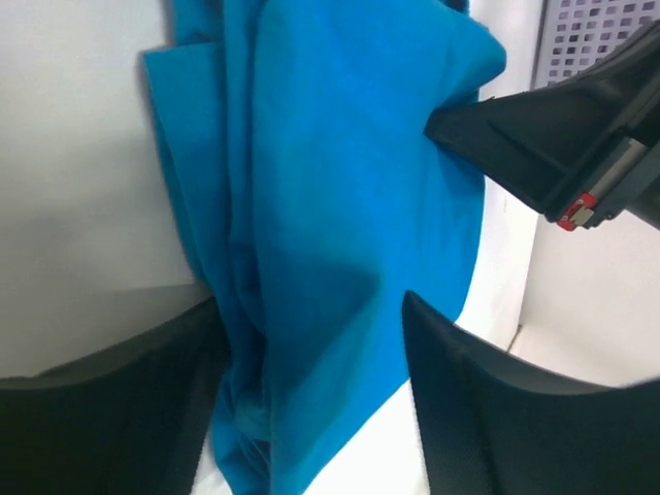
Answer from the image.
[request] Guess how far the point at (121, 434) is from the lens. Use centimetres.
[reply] 7.1 cm
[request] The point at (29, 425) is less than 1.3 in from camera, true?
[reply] no
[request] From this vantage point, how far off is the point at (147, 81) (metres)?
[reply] 0.107 m
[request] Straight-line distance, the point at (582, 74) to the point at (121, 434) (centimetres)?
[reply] 24.2 cm
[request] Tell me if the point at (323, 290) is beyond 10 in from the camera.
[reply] no
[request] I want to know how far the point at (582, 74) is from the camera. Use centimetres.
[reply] 20.2 cm
